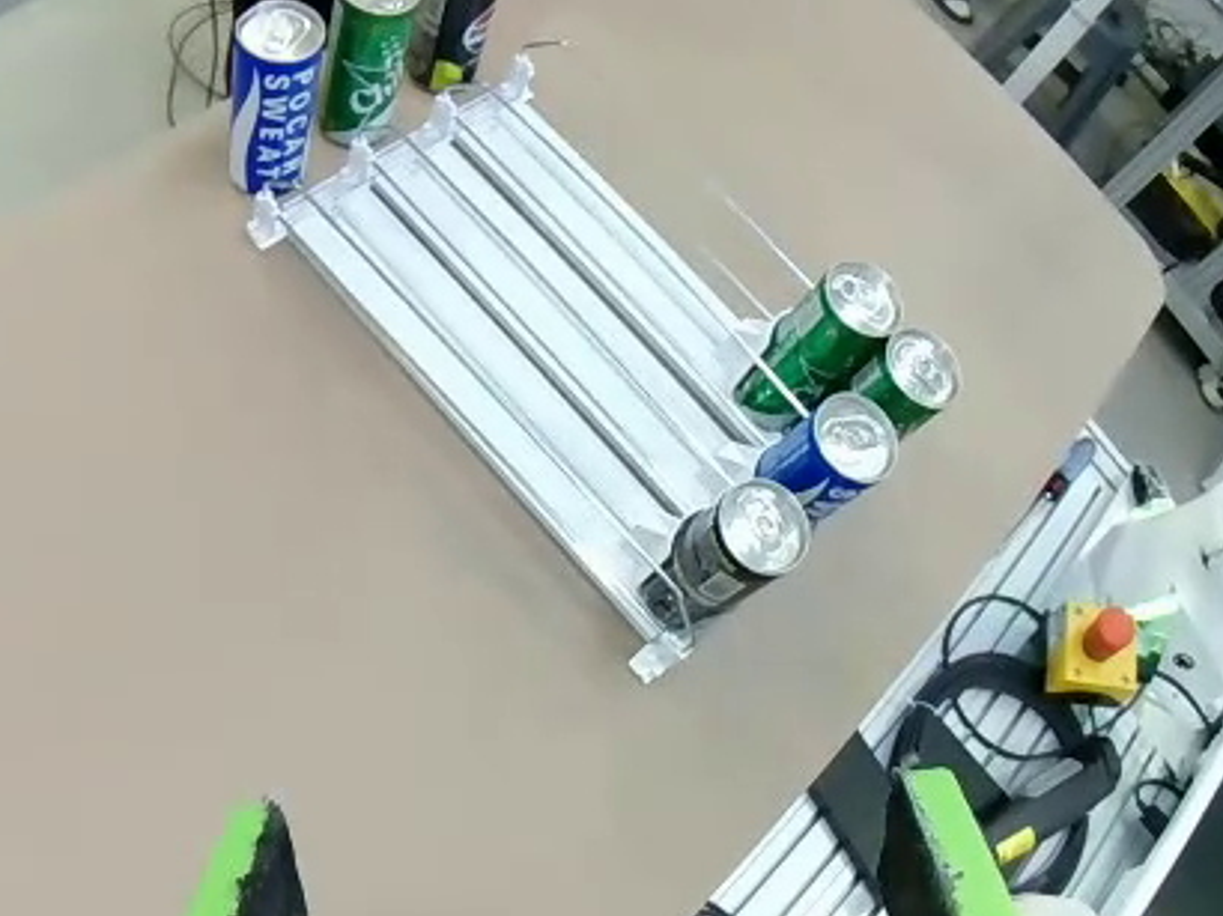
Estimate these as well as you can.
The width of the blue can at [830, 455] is 6.5 cm.
